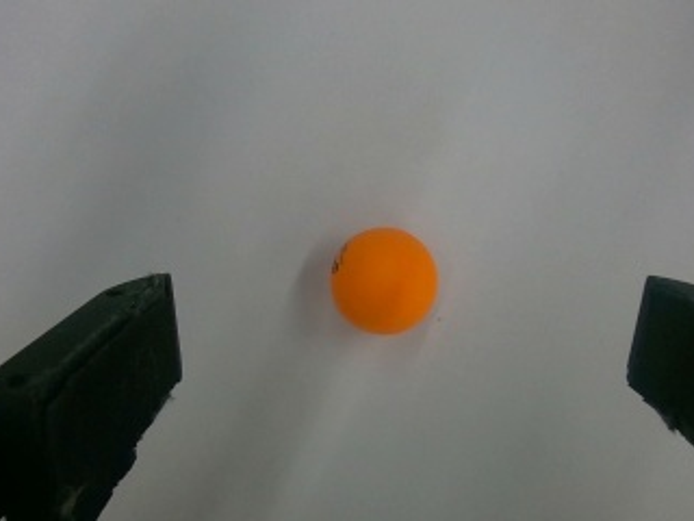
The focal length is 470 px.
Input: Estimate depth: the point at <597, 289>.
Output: 8.1 in
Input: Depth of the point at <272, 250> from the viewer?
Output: 8.2 in
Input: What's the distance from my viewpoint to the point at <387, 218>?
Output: 8.2 in
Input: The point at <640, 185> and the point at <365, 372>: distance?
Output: 6.0 in
